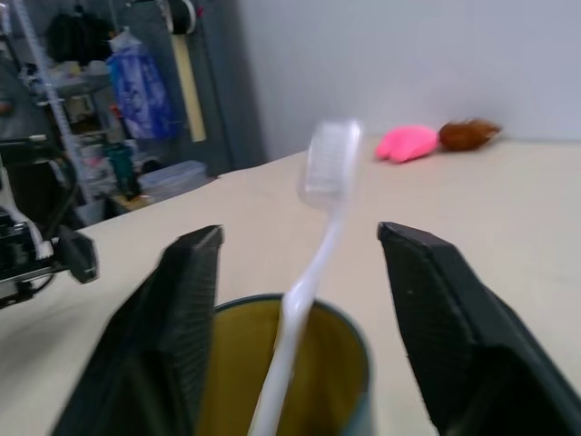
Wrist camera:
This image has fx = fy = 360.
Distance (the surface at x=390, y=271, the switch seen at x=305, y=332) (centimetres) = no switch in view
